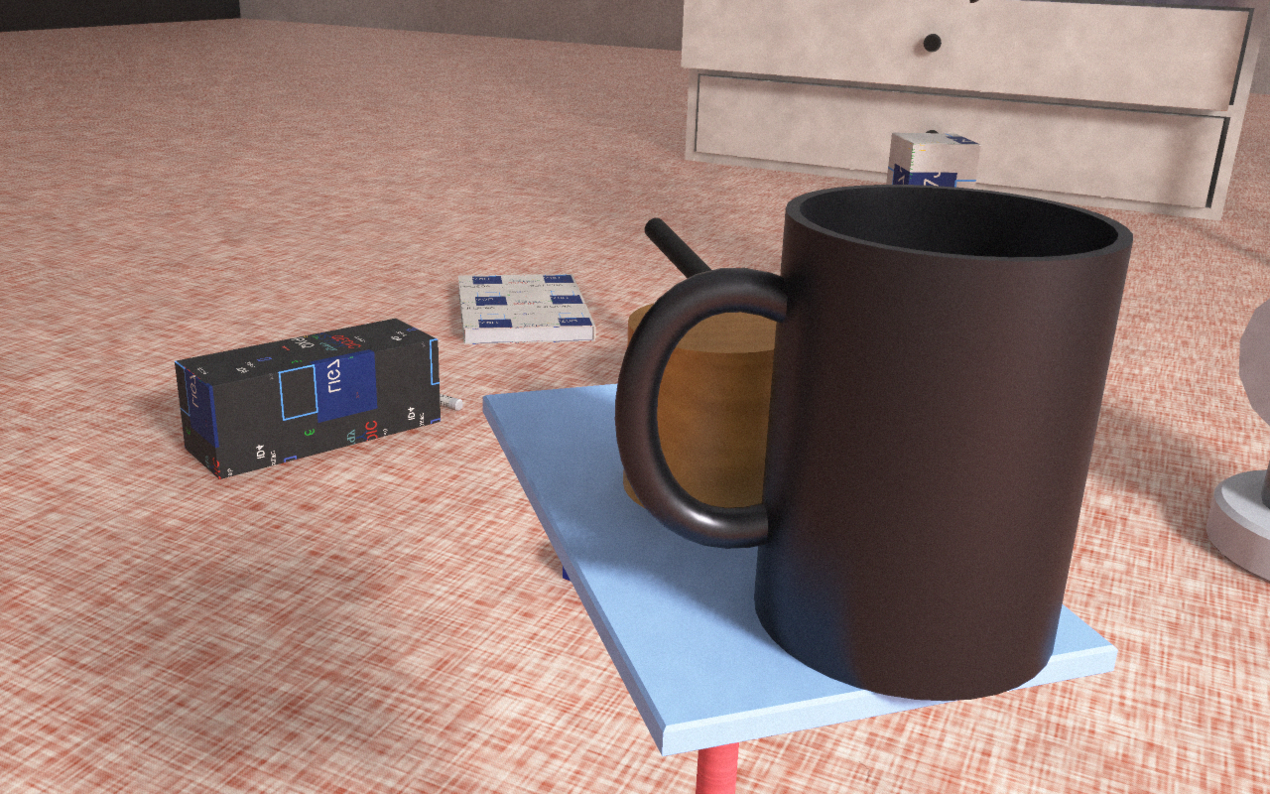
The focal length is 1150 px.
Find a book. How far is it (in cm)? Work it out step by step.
Position in the image: (523, 310)
Edge pixels: (461, 310), (587, 307)
Size in the image = sqrt((587 - 461)^2 + (310 - 307)^2) = 126 px
Actual size ≈ 13.2 cm
Distance = focal length * actual size / size in the image = 1150 * 13.2 / 126 = 120.5 cm
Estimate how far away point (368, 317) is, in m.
1.221
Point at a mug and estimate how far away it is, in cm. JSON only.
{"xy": [907, 428], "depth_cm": 23.5}
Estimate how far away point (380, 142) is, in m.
2.240
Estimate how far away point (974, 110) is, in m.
1.907
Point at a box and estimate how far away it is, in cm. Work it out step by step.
Position in the image: (307, 395)
Edge pixels: (182, 423), (439, 373)
Size in the image = sqrt((439 - 182)^2 + (423 - 373)^2) = 262 px
Actual size ≈ 20.0 cm
Distance = focal length * actual size / size in the image = 1150 * 20.0 / 262 = 87.8 cm
